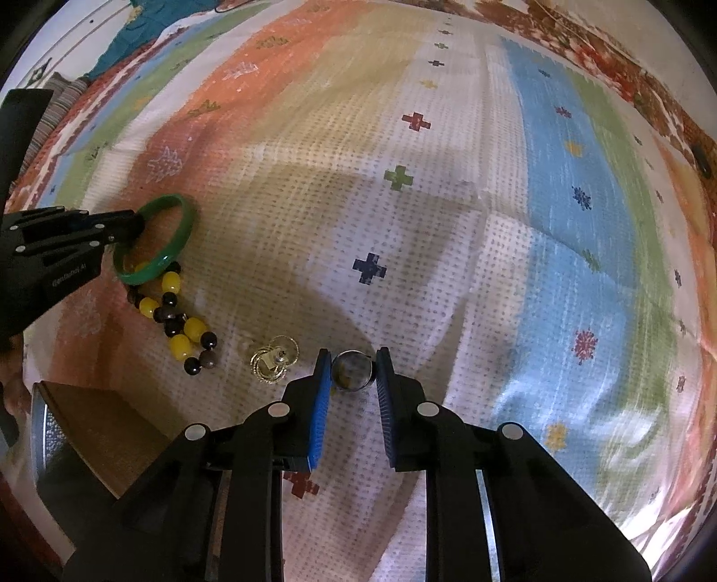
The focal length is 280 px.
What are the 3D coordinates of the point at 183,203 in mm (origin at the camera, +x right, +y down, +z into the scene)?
(-117, -60, 152)

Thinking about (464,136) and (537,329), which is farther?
(464,136)

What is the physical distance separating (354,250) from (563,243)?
0.134 meters

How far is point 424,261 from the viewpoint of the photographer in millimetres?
136

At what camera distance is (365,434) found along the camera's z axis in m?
0.116

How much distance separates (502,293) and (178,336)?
0.571ft

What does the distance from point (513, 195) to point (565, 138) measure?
0.409ft

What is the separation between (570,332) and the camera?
0.127 metres

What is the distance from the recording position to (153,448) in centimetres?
11.2

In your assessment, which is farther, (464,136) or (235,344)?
(464,136)

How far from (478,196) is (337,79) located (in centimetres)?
15.5

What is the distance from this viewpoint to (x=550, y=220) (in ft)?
0.473

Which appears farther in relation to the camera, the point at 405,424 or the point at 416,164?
the point at 416,164

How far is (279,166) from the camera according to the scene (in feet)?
0.508

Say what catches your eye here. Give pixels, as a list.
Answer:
- bangle (177, 233)
- small round silvery ring (353, 370)

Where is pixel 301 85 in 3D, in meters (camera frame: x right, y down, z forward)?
(-0.048, -0.175, 0.180)

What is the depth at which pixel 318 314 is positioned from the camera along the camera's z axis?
0.434 feet

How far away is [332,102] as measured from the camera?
17.0 cm
